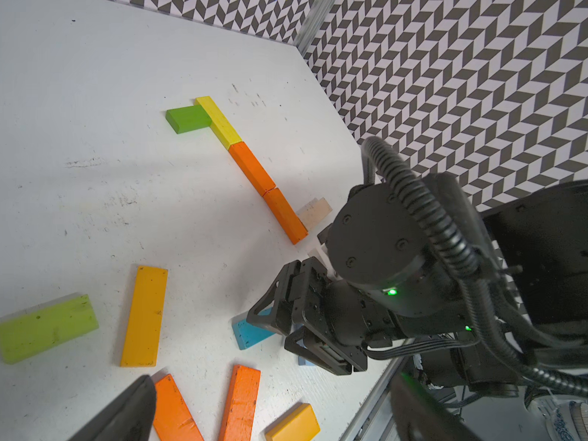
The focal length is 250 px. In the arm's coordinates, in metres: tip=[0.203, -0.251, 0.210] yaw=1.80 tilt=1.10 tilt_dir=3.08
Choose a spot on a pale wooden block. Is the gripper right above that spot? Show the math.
Pale wooden block: at (315, 211)
Going straight down, the gripper lands at: (161, 392)
Error right in the picture ≈ 0.213 m
Error up in the picture ≈ 0.266 m
Picture right, in the arm's axes = (cos(yaw), sin(yaw)) = (cos(1.80), sin(1.80)) = (-0.227, 0.974)
Picture up, in the arm's axes = (-sin(yaw), cos(yaw)) = (-0.974, -0.227)
Move = error right · picture right + error up · picture up = 0.213 · (-0.227, 0.974) + 0.266 · (-0.974, -0.227) = (-0.307, 0.147) m
Goal = tip + move = (0.203, -0.251) + (-0.307, 0.147) = (-0.104, -0.104) m
Length of the move = √((-0.307)² + 0.147²) = 0.340 m
Lined up (within 0.02 m)? 0.340 ≥ 0.02, so no
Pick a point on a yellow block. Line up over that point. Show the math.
Yellow block: at (144, 316)
Going straight down, the gripper lands at: (161, 392)
Error right in the picture ≈ -0.030 m
Error up in the picture ≈ 0.059 m
Picture right, in the arm's axes = (cos(yaw), sin(yaw)) = (cos(1.80), sin(1.80)) = (-0.227, 0.974)
Picture up, in the arm's axes = (-sin(yaw), cos(yaw)) = (-0.974, -0.227)
Move = error right · picture right + error up · picture up = -0.030 · (-0.227, 0.974) + 0.059 · (-0.974, -0.227) = (-0.051, -0.043) m
Goal = tip + move = (0.203, -0.251) + (-0.051, -0.043) = (0.152, -0.294) m
Length of the move = √((-0.051)² + (-0.043)²) = 0.067 m
Already lined up (within 0.02 m)? 0.067 ≥ 0.02, so no
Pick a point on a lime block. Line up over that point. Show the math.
Lime block: at (46, 327)
Going straight down, the gripper lands at: (161, 392)
Error right in the picture ≈ -0.102 m
Error up in the picture ≈ 0.042 m
Picture right, in the arm's axes = (cos(yaw), sin(yaw)) = (cos(1.80), sin(1.80)) = (-0.227, 0.974)
Picture up, in the arm's axes = (-sin(yaw), cos(yaw)) = (-0.974, -0.227)
Move = error right · picture right + error up · picture up = -0.102 · (-0.227, 0.974) + 0.042 · (-0.974, -0.227) = (-0.018, -0.109) m
Goal = tip + move = (0.203, -0.251) + (-0.018, -0.109) = (0.185, -0.360) m
Length of the move = √((-0.018)² + (-0.109)²) = 0.110 m
Already lined up (within 0.02 m)? 0.110 ≥ 0.02, so no
